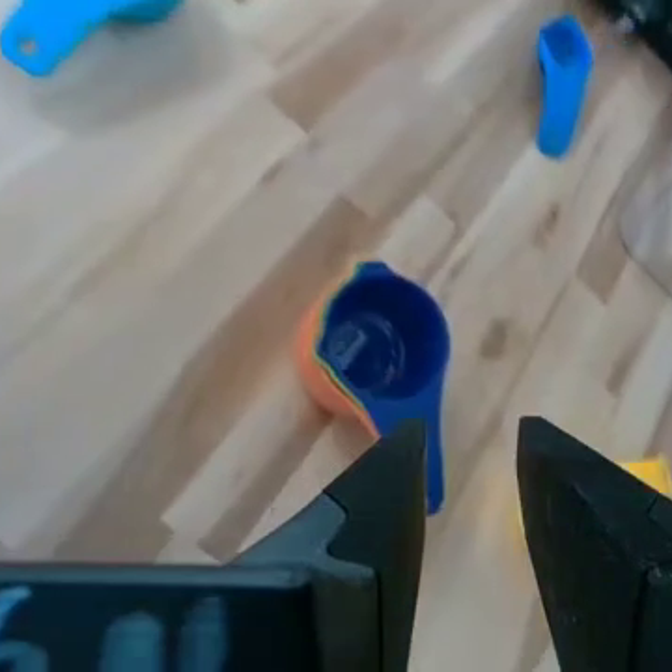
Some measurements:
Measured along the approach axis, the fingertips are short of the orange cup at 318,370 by 21 centimeters.
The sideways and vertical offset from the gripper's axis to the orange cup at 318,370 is 7 centimeters left and 7 centimeters down.
